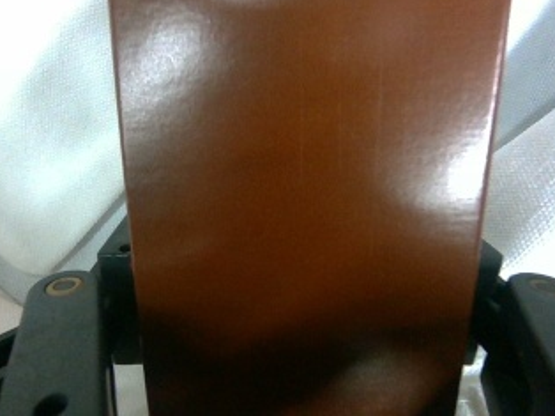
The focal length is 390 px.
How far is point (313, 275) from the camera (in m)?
0.068
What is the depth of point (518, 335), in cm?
6.3
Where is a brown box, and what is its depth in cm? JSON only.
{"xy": [308, 195], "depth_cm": 6.5}
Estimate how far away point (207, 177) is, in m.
0.064
